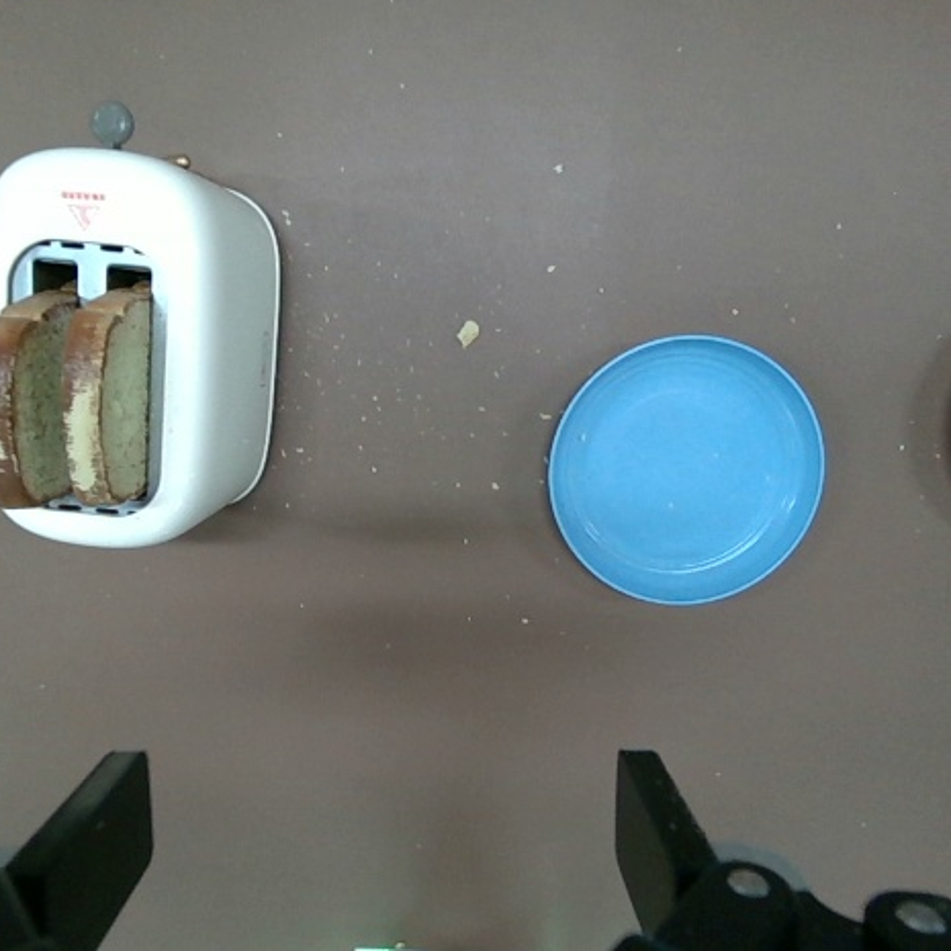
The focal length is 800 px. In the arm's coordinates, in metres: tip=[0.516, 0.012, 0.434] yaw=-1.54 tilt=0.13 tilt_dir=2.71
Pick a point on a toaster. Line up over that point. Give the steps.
Toaster: pixel (207, 338)
Where the gripper would land: (456, 432)
Offset right in the picture ≈ -0.132 m
Offset up in the picture ≈ 0.079 m
Picture right, in the arm's axes = (cos(yaw), sin(yaw)) = (cos(-1.54), sin(-1.54)) = (0.031, -1.000)
Picture up, in the arm's axes = (-sin(yaw), cos(yaw)) = (1.000, 0.031)
Move = offset right × picture right + offset up × picture up = -0.132 × (0.031, -1.000) + 0.079 × (1.000, 0.031) = (0.075, 0.134) m
New position = tip + move = (0.516, 0.012) + (0.075, 0.134) = (0.591, 0.146) m
Distance to move = √(0.075² + 0.134²) = 0.154 m
Already lined up (within 0.02 m)? 0.154 ≥ 0.02, so no
